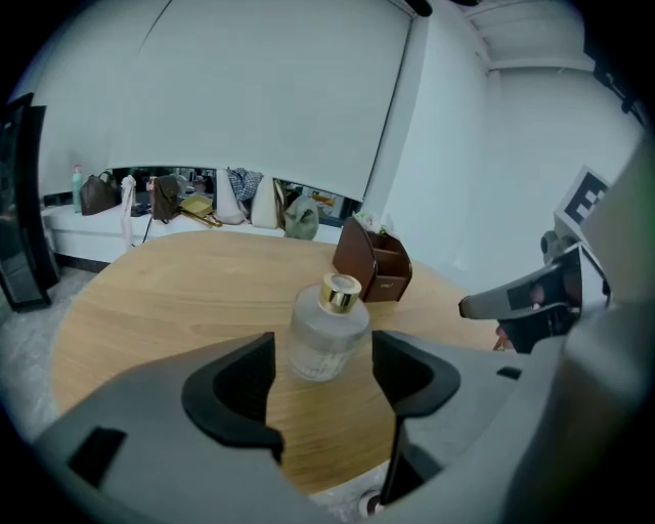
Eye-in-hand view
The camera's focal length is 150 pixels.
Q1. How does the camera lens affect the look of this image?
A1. It gives a wide fisheye view, with curved distortion and dark corners.

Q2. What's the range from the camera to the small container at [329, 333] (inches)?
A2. About 4.0 inches.

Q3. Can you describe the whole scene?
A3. A gripper with black-tipped jaws is held over a round wooden table, with a frosted bottle with a gold top between the jaws and a brown box-like organizer behind it. Beyond the table, bags and other items are lined up on a white ledge beneath a large pale blind. The walls are white, and a black-and-white square marker is visible on the right.

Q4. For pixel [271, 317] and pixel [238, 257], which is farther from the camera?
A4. Pixel [238, 257].

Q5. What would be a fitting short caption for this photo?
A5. Gripper reaching for a frosted bottle

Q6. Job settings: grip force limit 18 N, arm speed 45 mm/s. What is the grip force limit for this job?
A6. The grip force limit is 18 N.

